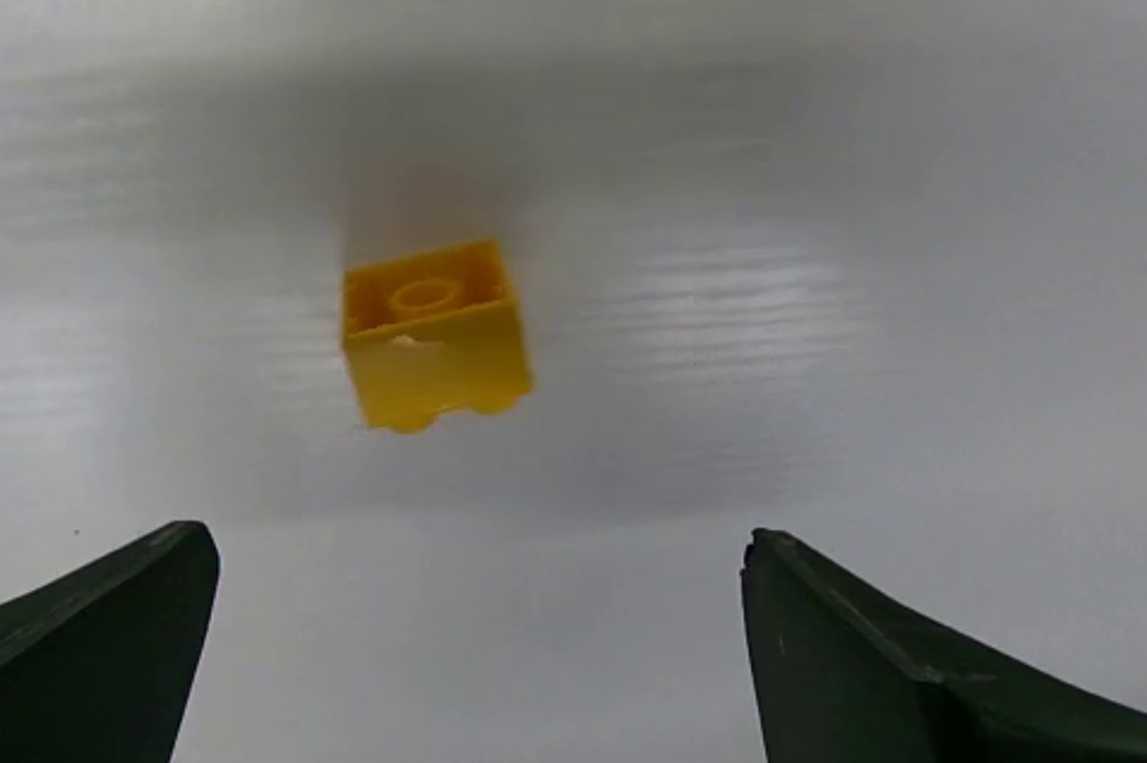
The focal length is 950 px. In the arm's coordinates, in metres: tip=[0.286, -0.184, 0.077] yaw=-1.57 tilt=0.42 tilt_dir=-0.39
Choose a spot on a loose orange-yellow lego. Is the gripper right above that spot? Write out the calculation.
Loose orange-yellow lego: pixel (435, 334)
Spot straight below the gripper: (426, 385)
Offset right in the image: about -0.001 m
Offset up in the image: about 0.024 m
Image right, in the arm's axes = (cos(yaw), sin(yaw)) = (cos(-1.57), sin(-1.57)) = (0.001, -1.000)
Image up, in the arm's axes = (-sin(yaw), cos(yaw)) = (1.000, 0.001)
Move = offset right * image right + offset up * image up = -0.001 * (0.001, -1.000) + 0.024 * (1.000, 0.001) = (0.024, 0.001) m
Goal = tip + move = (0.286, -0.184) + (0.024, 0.001) = (0.310, -0.183) m
Length of the move = sqrt(0.024^2 + 0.001^2) = 0.024 m
Lined up (within 0.02 m)? 0.024 >= 0.02, so no
